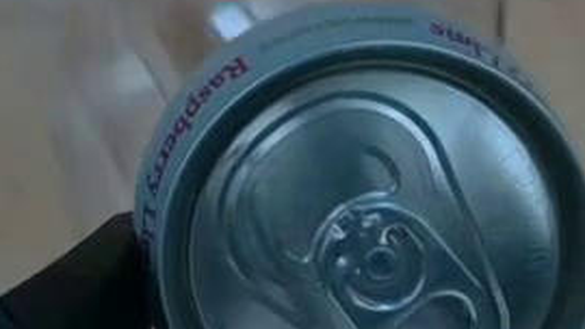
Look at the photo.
The surface at column 395, row 139 has a depth from the camera of three inches.
Of the pair the surface at column 482, row 24 and the surface at column 161, row 163, the one farther out is the surface at column 482, row 24.
From the surface at column 33, row 115 to the surface at column 161, row 163 it is eight inches.
Of the surface at column 33, row 115 and the surface at column 183, row 161, the one farther from the camera is the surface at column 33, row 115.
The distance between the lens and the surface at column 280, row 269 is three inches.
Measured from the camera, the surface at column 547, row 310 is three inches away.
